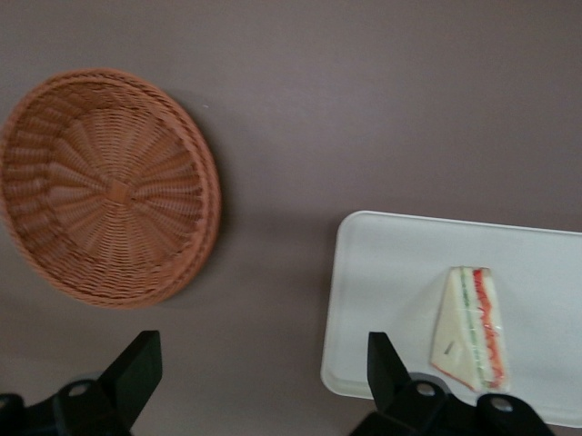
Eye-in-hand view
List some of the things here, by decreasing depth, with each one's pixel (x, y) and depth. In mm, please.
1. brown wicker basket: [109, 189], 468 mm
2. white tray: [390, 270], 465 mm

